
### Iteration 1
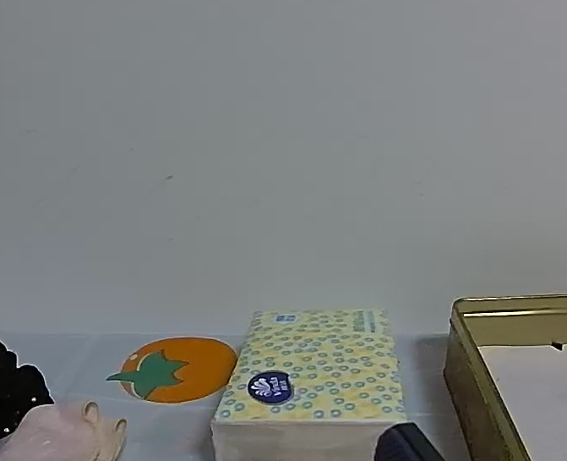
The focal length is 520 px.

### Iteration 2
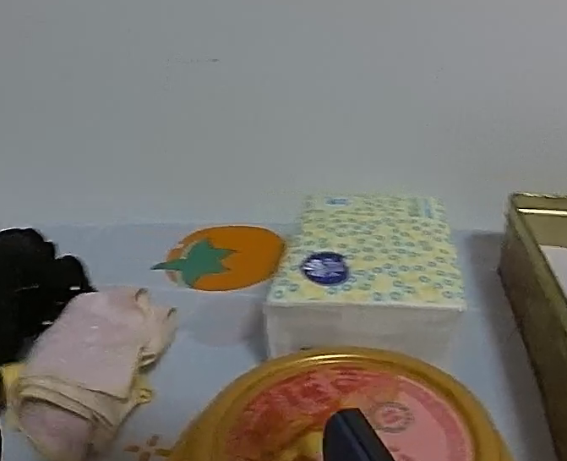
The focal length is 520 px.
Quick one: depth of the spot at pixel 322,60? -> 362 mm
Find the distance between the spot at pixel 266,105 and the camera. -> 382 mm
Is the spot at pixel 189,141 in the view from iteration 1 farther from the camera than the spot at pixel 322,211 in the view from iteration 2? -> yes
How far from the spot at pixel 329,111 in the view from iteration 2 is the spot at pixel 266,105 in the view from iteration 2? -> 47 mm
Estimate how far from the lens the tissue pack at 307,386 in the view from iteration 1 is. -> 246 mm
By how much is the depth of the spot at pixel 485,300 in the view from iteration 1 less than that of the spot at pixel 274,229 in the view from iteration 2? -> 63 mm
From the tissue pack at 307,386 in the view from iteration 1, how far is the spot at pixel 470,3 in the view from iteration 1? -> 293 mm
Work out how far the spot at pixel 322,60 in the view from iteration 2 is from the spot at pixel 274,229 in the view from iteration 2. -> 137 mm
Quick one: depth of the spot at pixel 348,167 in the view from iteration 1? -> 384 mm
